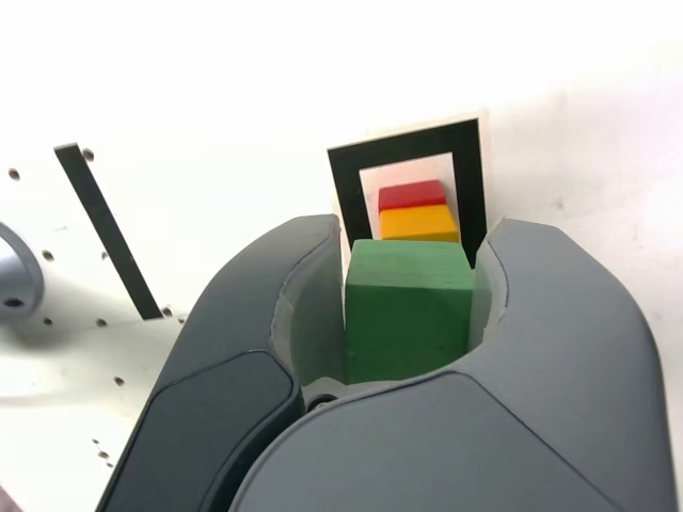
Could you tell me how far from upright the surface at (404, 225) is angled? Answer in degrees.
2 deg

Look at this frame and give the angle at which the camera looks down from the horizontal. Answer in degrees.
63 deg

